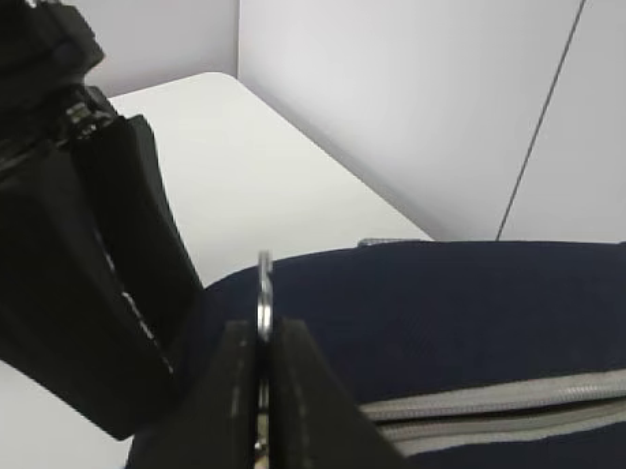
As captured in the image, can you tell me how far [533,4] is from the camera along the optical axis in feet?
1.54

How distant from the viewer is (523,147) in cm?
51.8

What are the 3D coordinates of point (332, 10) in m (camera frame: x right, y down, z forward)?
(0.018, -0.213, 0.637)

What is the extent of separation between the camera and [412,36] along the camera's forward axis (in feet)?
1.86

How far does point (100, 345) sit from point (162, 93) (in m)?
0.64

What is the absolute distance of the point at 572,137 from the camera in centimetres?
48.2

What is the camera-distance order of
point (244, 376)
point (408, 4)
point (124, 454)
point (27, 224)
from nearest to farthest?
1. point (244, 376)
2. point (27, 224)
3. point (124, 454)
4. point (408, 4)

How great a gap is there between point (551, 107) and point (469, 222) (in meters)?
0.14

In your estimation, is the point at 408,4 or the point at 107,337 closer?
the point at 107,337

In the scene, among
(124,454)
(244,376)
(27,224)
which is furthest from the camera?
(124,454)

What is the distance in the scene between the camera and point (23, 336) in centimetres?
16.3

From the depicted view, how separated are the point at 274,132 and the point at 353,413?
638mm

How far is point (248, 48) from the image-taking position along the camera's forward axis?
77.9 cm

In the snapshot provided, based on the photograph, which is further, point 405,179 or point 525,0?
point 405,179

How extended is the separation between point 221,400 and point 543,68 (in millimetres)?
450

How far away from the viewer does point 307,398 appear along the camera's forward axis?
89 millimetres

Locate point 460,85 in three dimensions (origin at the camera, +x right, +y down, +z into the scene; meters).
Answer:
(0.118, -0.120, 0.545)

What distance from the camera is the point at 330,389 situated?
93 millimetres

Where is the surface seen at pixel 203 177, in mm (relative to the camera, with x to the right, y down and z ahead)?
(-106, -55, 646)

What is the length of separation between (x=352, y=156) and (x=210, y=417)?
0.62m

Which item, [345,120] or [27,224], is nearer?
[27,224]

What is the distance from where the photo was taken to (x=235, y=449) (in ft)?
0.26
